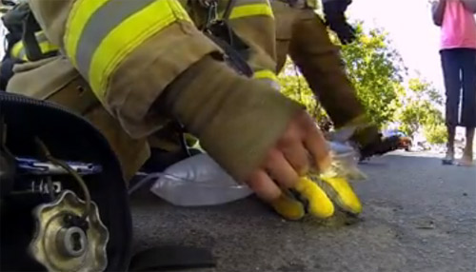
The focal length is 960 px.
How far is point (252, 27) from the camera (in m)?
1.314
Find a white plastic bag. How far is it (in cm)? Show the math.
Pixel: (221, 185)
Endpoints: (139, 182), (356, 163)
Size in pixels = √((356 − 139)² + (182 − 163)²) = 218 px
True size ≈ 29.0 cm
Distance = focal length × true size / size in pixels = 960 × 29.0 / 218 = 127.7 cm
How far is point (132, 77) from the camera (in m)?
0.829
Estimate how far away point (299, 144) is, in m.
0.796
